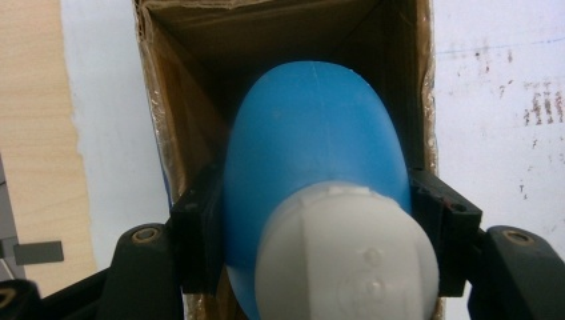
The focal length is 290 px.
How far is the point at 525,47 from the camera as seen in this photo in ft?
0.88

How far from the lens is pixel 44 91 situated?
0.881ft

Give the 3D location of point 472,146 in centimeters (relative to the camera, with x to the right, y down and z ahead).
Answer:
(18.1, -1.4, 27.5)

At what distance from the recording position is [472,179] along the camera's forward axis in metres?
0.28

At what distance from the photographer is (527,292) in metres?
0.05

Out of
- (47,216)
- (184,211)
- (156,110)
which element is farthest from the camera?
(47,216)

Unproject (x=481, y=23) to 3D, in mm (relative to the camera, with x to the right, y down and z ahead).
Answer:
(183, -126, 264)

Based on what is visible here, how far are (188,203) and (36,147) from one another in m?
0.29

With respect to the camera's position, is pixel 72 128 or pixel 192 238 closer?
pixel 192 238

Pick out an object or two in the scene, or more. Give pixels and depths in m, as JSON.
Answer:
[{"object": "bottle", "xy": [313, 154], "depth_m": 0.074}, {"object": "white cap", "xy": [347, 260], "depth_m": 0.051}]

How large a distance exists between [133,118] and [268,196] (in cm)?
23.8

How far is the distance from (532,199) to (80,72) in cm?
44.5

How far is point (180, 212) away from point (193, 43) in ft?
0.30

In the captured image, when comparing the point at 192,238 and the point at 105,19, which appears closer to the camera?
the point at 192,238

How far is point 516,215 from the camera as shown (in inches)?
11.17

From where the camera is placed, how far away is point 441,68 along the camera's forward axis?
0.27 metres

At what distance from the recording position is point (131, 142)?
26.6cm

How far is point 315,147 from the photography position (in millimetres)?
74
